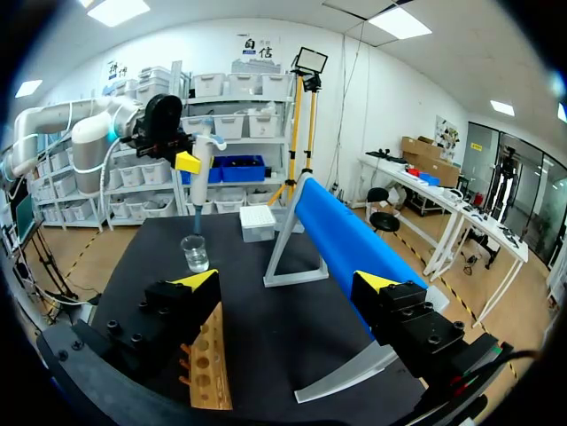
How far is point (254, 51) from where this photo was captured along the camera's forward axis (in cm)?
167.1

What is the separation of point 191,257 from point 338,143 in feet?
7.89

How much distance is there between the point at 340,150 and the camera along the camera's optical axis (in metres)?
2.52

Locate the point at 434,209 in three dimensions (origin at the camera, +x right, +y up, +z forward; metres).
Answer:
(2.550, -0.033, 2.503)

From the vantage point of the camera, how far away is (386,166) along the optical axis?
190.3cm

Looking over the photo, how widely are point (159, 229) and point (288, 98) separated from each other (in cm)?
154.2

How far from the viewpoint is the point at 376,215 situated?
1.69 meters

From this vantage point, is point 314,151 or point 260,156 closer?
point 260,156

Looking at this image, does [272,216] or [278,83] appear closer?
[272,216]

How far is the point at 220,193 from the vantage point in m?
2.08

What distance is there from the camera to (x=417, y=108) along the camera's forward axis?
2.48m

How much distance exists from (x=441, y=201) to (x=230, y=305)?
1690 millimetres

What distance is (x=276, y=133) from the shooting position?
2093mm

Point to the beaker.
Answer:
(193, 253)

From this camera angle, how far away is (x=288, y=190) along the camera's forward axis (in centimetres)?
189.1

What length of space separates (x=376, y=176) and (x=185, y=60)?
3200 mm

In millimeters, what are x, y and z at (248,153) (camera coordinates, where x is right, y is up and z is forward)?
(-489, 670, 2263)

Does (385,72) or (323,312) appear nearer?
(323,312)
